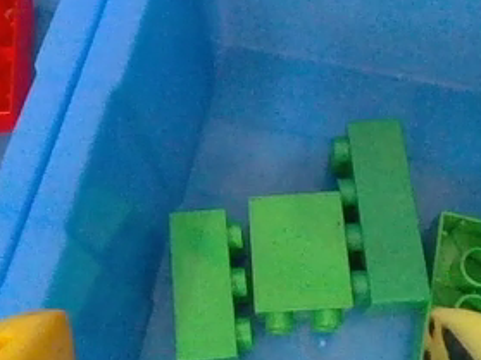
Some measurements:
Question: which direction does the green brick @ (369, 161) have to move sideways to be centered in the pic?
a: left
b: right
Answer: a: left

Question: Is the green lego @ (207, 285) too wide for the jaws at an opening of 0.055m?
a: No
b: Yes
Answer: a: No

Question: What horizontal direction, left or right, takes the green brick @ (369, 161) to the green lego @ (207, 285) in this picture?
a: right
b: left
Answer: b: left

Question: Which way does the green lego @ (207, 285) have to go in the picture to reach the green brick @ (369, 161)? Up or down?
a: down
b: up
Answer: b: up

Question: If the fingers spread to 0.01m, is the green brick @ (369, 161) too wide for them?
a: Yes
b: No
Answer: a: Yes

